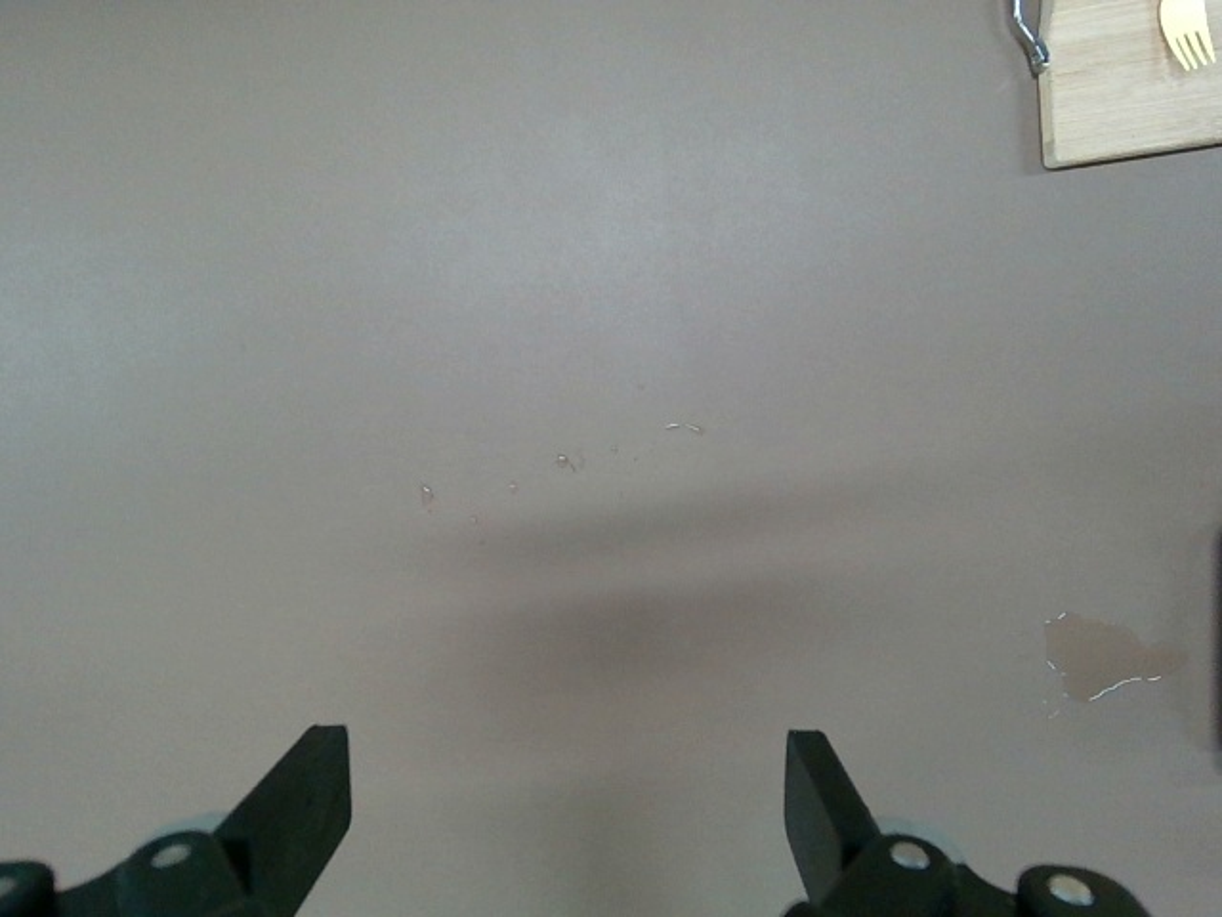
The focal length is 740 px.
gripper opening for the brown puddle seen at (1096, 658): 2 inches.
